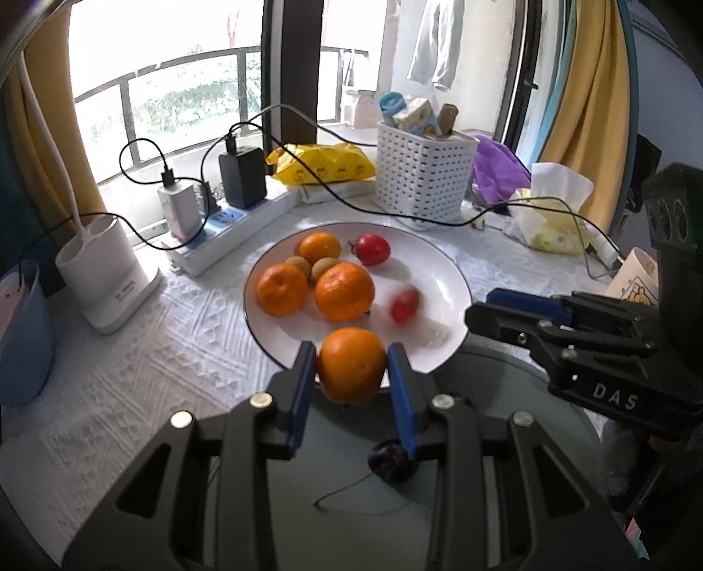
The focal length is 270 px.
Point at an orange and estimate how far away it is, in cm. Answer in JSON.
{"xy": [351, 363], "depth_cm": 11.0}
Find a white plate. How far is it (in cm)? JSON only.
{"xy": [443, 263], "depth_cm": 23.2}
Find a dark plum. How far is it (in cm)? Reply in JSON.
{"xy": [391, 461], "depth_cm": 11.9}
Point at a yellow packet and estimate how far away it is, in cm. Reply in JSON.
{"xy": [325, 164], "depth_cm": 32.4}
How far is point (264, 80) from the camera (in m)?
0.308
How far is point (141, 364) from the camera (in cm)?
16.5
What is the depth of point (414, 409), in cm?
7.4
